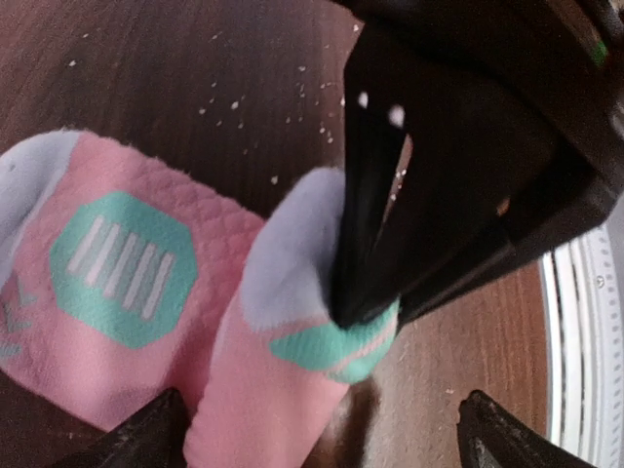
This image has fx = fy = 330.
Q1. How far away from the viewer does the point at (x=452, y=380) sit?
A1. Approximately 13.4 centimeters.

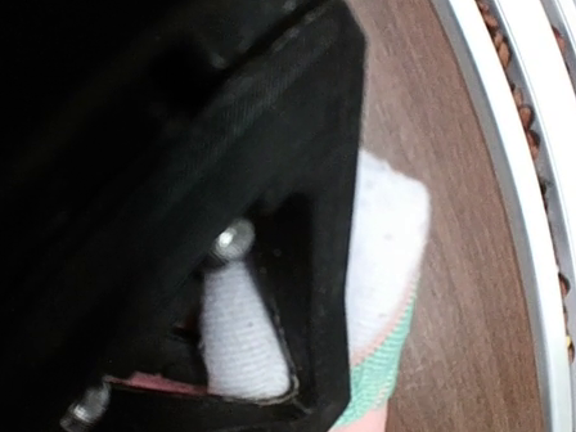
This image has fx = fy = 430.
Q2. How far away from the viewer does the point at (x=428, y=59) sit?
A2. Approximately 11.3 centimeters.

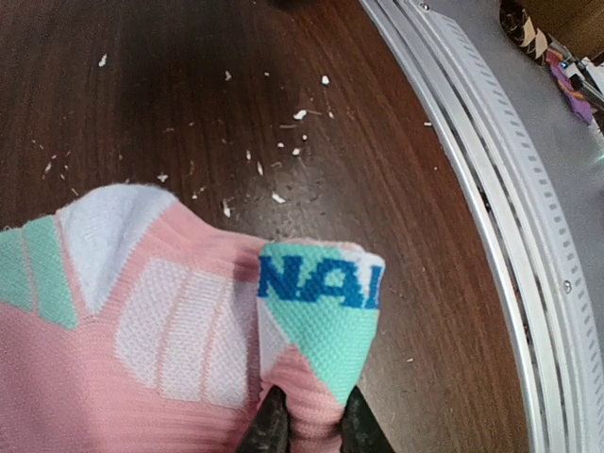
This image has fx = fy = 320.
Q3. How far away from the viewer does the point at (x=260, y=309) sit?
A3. Approximately 8.6 centimeters.

